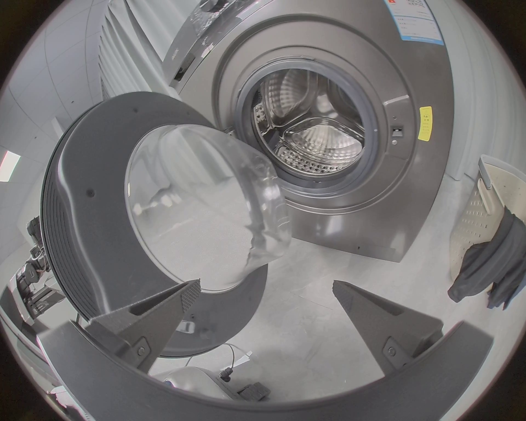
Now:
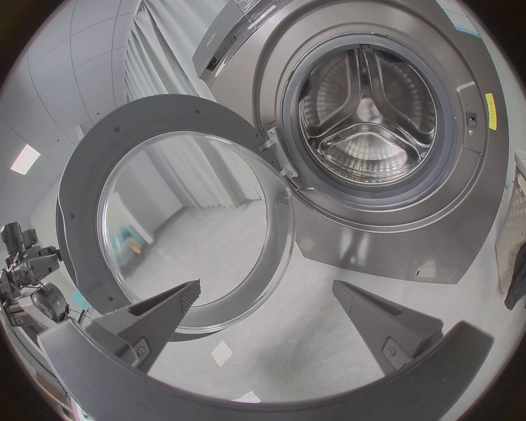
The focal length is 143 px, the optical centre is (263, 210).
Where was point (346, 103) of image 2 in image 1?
[304, 99]
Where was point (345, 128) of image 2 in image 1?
[304, 120]
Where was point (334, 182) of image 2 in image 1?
[283, 172]
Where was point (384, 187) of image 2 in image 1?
[323, 178]
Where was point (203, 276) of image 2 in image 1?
[188, 250]
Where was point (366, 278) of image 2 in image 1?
[319, 249]
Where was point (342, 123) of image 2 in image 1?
[303, 116]
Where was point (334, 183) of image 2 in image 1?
[283, 173]
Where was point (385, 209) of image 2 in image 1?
[318, 197]
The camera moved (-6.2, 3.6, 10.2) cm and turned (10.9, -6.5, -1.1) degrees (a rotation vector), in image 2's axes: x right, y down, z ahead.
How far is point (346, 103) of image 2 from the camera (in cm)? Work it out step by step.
Match in image 1: (304, 99)
Lens distortion: too large to triangulate
Estimated depth ≈ 35.2 cm
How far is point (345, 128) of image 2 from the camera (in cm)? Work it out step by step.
Match in image 1: (304, 120)
Lens distortion: too large to triangulate
Estimated depth ≈ 41.6 cm
